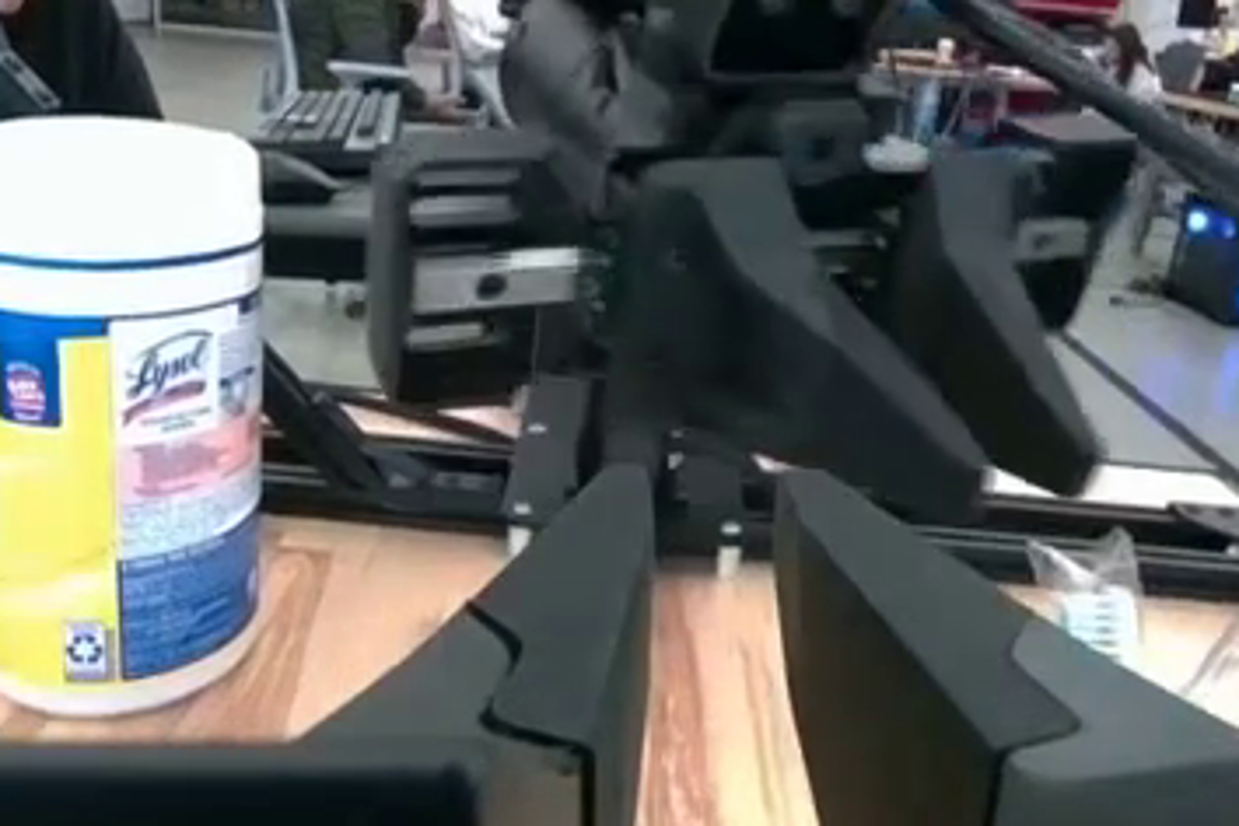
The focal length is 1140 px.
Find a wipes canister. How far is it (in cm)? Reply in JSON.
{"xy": [103, 215], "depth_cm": 37.5}
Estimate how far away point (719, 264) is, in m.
0.216
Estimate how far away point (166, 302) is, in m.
0.389
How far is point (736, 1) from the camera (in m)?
0.234
